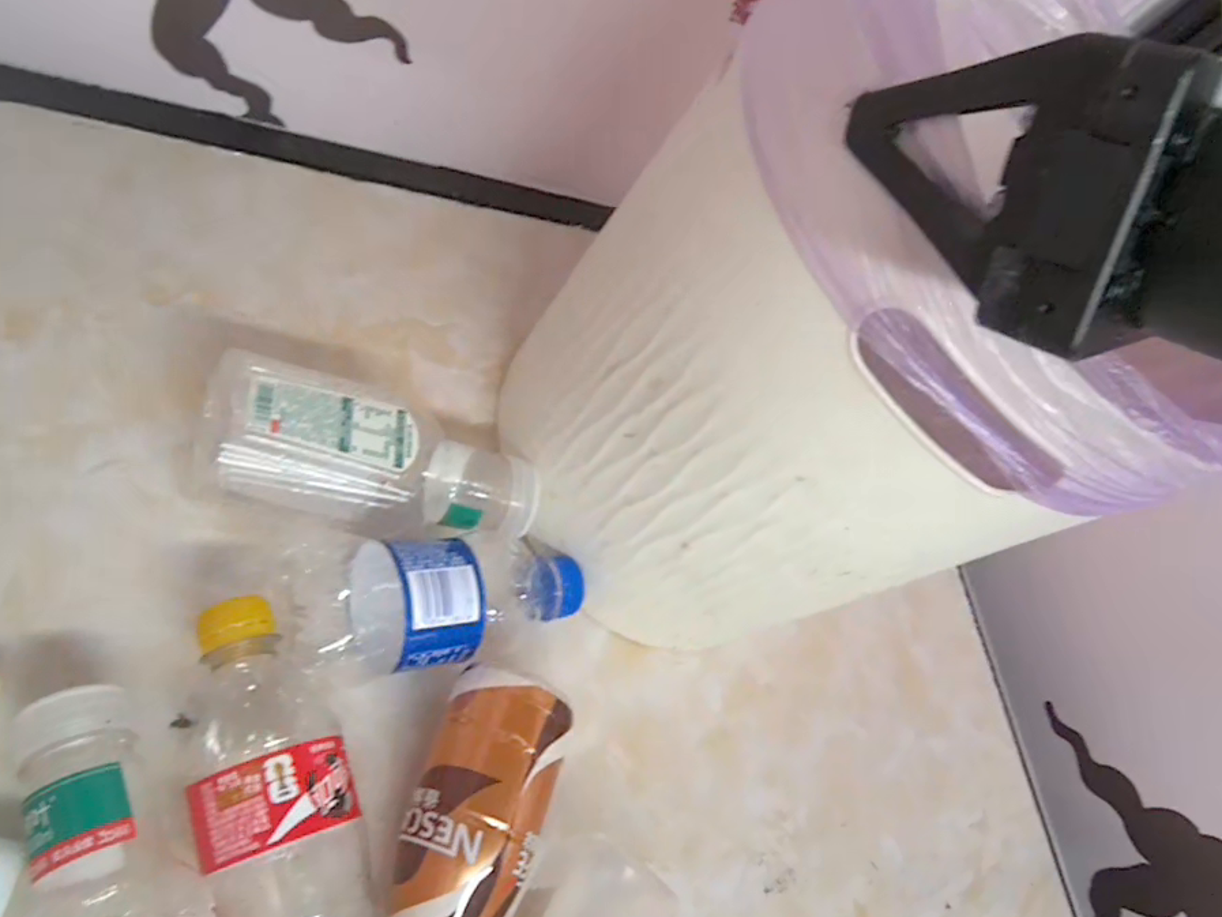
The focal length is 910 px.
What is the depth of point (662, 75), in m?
0.611
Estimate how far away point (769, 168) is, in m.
0.324
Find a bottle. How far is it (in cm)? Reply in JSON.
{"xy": [271, 804], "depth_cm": 33.7}
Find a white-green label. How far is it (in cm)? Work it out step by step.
Location: (299, 413)
Opposite edges: (251, 402), (417, 443)
Size in pixels = √((417 - 251)² + (443 - 402)²) = 171 px
Actual size ≈ 7.5 cm
Distance = focal length · actual size / size in pixels = 910 · 7.5 / 171 = 39.9 cm
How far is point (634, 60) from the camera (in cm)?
59.2
